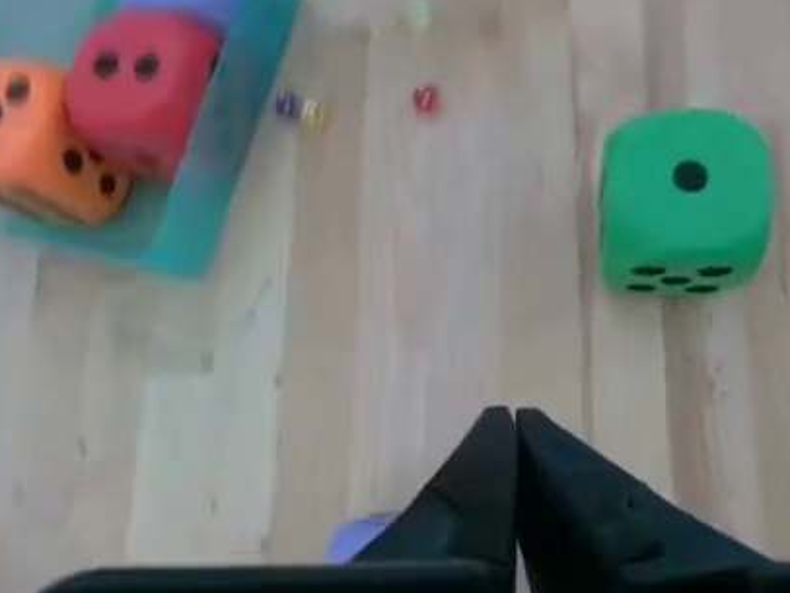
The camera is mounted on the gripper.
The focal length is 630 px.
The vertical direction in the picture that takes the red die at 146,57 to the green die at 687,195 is down.
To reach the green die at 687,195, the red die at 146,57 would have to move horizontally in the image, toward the right.
